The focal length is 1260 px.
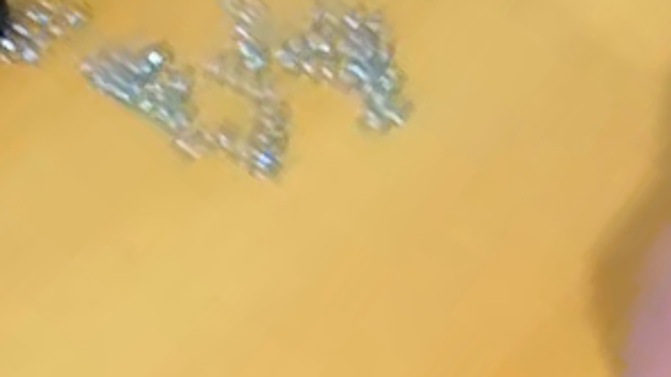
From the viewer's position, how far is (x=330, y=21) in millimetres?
286

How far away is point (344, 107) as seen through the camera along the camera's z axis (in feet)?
0.90

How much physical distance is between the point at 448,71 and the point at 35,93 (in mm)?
92

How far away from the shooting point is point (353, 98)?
275 mm

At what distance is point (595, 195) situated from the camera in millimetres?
263

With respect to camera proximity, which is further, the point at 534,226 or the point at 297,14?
the point at 297,14

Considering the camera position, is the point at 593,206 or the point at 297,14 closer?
the point at 593,206

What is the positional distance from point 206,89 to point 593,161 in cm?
8.4

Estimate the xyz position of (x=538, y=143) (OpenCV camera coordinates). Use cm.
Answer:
(4.2, -0.9, 26.8)

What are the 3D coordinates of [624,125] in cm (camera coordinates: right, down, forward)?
(6.0, -1.3, 26.9)

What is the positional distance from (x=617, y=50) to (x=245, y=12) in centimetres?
8.2

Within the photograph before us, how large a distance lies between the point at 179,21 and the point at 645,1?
0.343 ft

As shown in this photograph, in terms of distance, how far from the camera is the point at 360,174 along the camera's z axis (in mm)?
268

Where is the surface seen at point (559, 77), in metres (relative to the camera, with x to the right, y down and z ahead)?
(0.048, -0.024, 0.275)

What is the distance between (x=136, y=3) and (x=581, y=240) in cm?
11.5

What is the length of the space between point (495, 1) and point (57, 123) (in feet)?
0.33

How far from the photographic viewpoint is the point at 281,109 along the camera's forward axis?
0.28 metres

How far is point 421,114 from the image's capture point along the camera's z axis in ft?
0.90

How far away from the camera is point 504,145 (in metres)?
0.27

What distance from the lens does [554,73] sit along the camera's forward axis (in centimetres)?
27.6
